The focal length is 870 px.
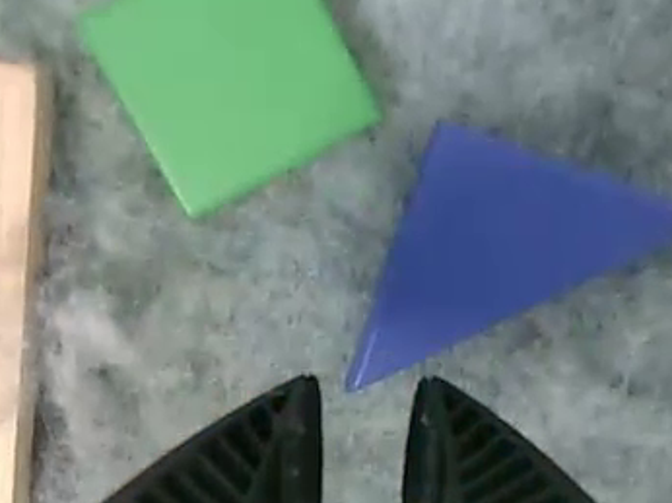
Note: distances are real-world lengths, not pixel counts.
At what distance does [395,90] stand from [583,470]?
0.08m

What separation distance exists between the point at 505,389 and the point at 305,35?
7.2 cm

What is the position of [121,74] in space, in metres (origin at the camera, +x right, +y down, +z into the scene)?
(-0.034, -0.028, 0.142)

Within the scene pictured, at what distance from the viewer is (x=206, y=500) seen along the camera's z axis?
9.7cm

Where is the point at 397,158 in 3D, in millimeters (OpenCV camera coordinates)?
(11, -16, 152)

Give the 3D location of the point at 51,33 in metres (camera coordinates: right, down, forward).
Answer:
(-0.048, -0.037, 0.151)

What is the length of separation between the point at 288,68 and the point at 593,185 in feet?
0.17

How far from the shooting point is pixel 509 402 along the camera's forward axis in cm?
15.8

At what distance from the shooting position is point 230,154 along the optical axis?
0.14 meters

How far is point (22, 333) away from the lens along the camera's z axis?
0.491ft

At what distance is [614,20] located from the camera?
0.15 metres

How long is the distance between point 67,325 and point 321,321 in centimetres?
4.5

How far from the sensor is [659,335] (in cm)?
15.5

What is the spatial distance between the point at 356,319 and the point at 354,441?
0.02 metres

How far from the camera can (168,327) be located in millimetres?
158

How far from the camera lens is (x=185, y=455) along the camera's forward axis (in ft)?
0.34

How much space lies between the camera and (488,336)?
0.16 meters
